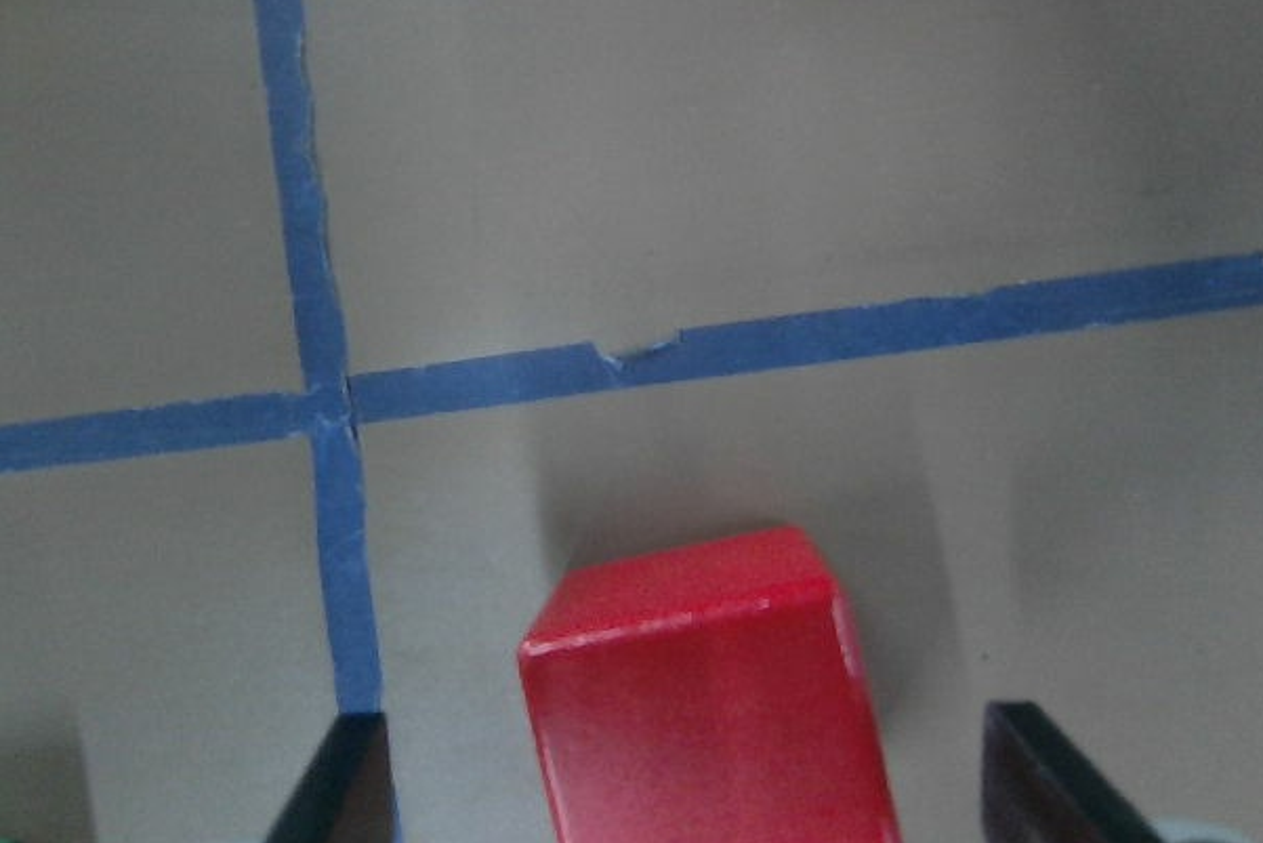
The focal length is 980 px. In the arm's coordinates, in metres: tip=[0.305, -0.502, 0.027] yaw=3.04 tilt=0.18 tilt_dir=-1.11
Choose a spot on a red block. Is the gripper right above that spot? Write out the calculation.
Red block: pixel (707, 713)
Going straight down, the gripper lands at: (679, 728)
Error right in the picture ≈ 0.004 m
Error up in the picture ≈ 0.008 m
Picture right, in the arm's axes = (cos(yaw), sin(yaw)) = (cos(3.04), sin(3.04)) = (-0.995, 0.101)
Picture up, in the arm's axes = (-sin(yaw), cos(yaw)) = (-0.101, -0.995)
Move = error right × picture right + error up × picture up = 0.004 × (-0.995, 0.101) + 0.008 × (-0.101, -0.995) = (-0.005, -0.008) m
Goal = tip + move = (0.305, -0.502) + (-0.005, -0.008) = (0.300, -0.510) m
Distance to move = √((-0.005)² + (-0.008)²) = 0.009 m
Lined up (within 0.02 m)? 0.009 < 0.02, so yes
